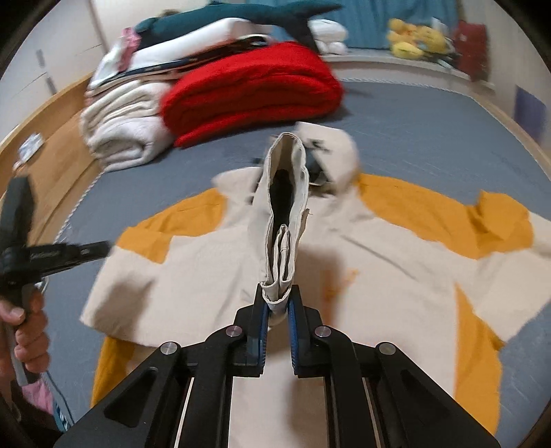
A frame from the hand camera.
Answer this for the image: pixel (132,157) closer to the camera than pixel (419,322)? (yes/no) No
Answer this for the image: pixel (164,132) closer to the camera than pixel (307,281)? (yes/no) No
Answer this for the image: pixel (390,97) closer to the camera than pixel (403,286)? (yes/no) No
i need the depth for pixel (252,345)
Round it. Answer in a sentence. From where the picture was taken, pixel (252,345) is about 7 centimetres away.
